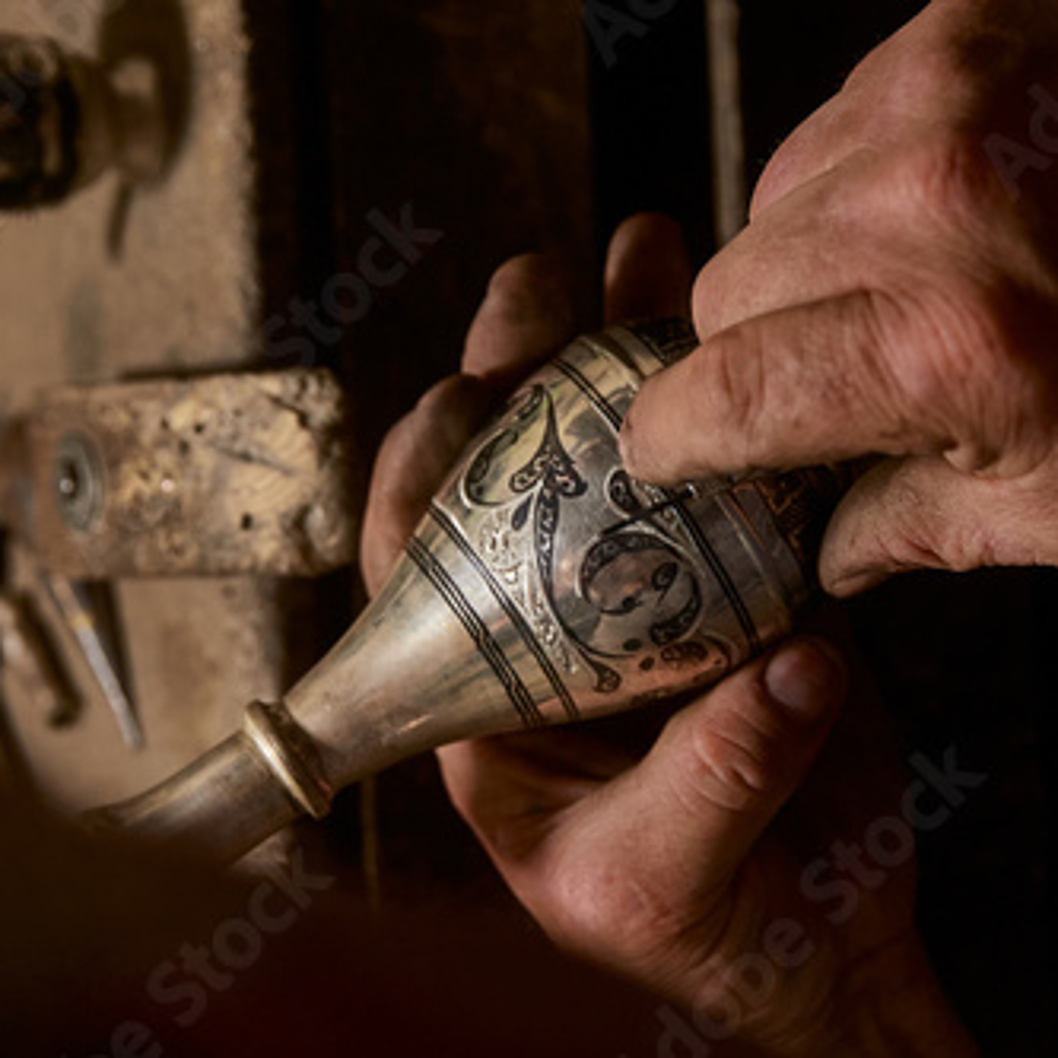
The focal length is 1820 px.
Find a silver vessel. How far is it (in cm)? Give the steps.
Position in the image: (516, 602)
Edge pixels: (147, 837), (834, 474)
Apparent span = sqrt((834 - 147)**2 + (837 - 474)**2) = 777 px
Physical span ~ 13.0 cm
Depth = focal length * physical span / apparent span = 1820 * 13.0 / 777 = 30.5 cm
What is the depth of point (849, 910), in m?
0.379
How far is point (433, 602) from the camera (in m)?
0.312
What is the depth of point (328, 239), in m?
0.407
